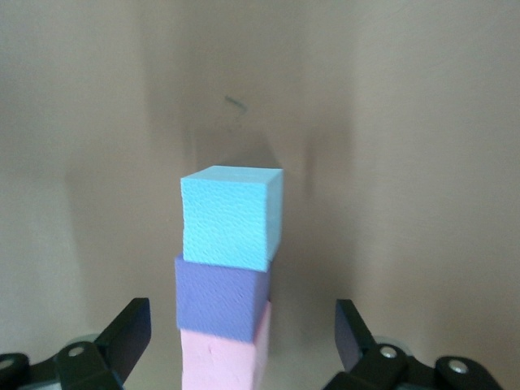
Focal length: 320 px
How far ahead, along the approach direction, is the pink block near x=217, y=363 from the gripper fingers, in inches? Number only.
2.6
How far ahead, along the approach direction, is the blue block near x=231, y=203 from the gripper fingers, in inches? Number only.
1.7
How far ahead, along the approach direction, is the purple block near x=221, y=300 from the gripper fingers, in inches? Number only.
2.3
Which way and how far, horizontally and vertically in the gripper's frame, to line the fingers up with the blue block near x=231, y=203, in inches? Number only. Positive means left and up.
+0.4, +2.2
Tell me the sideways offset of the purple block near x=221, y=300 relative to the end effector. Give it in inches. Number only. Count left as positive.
+0.7
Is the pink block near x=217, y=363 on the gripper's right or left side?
left
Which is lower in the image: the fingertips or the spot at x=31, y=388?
the spot at x=31, y=388
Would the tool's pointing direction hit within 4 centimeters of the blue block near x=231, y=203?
no
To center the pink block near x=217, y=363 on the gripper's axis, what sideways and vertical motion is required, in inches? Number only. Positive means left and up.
+0.9, -2.7
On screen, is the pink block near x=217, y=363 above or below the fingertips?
below
